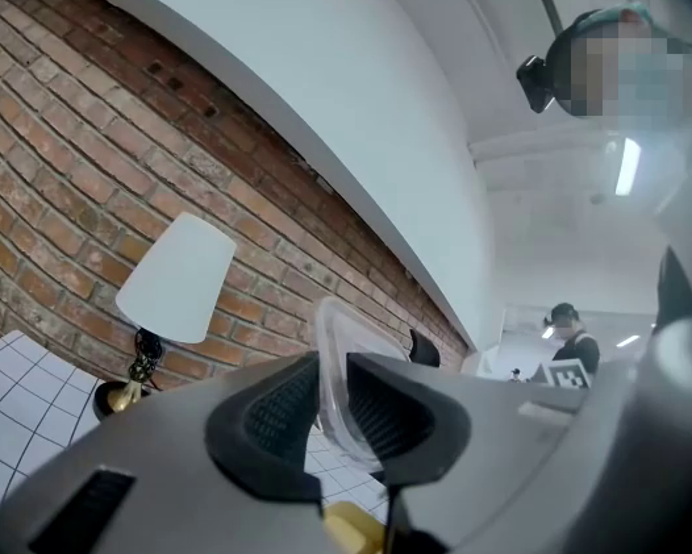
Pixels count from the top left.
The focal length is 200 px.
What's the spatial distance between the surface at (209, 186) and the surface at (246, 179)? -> Roughly 9.1 cm.
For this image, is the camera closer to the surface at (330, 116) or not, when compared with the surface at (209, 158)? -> No.
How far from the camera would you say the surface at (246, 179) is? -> Roughly 40.6 cm.
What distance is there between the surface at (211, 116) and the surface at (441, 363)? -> Roughly 201.6 cm.
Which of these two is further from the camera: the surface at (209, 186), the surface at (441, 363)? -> The surface at (441, 363).
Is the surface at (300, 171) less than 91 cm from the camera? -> Yes.
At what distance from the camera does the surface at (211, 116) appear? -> Roughly 31.4 cm.
